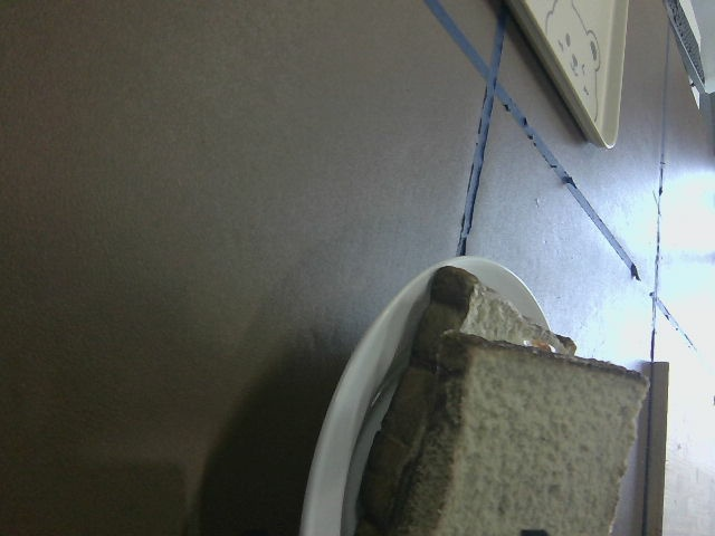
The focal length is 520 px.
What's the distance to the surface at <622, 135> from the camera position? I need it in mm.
About 488 mm.
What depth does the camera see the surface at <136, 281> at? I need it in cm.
Its depth is about 14.3 cm.
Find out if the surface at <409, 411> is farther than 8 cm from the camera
yes
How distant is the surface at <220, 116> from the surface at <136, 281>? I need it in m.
That's roughly 0.059 m.
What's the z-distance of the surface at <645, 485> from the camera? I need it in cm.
Close to 51.4 cm.
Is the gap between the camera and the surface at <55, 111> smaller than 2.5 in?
no
